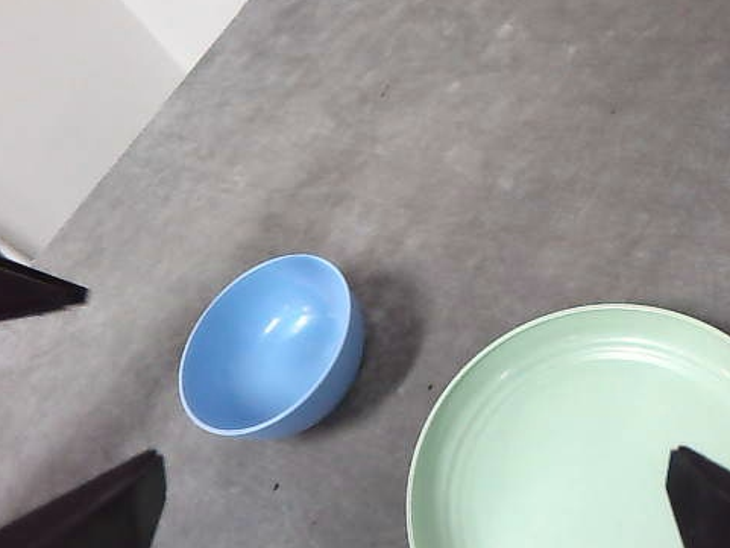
Q1. Which is at less depth: the green plate at x=615, y=488 or the blue bowl at x=270, y=345?
A1. I'd say the green plate.

Q2. By how much does the camera's distance to the point at x=106, y=342 exceed its distance to the point at x=654, y=267?
A2. 241 mm farther.

Q3. Need to know the nearer one: the point at x=358, y=223 or the point at x=368, y=474.
A3. The point at x=368, y=474 is in front.

Q4. How distant is the blue bowl at x=270, y=345 from the point at x=181, y=525?
A4. Somewhere around 138 mm.

Q5. Looking at this photo, what's the depth of the point at x=181, y=525?
A5. Roughly 474 mm from the viewpoint.

Q6. How far back from the lens is the point at x=527, y=229?
A6. Around 467 mm.

Q7. Distance of the point at x=606, y=195 from the lens?
A7. I'd say 449 mm.

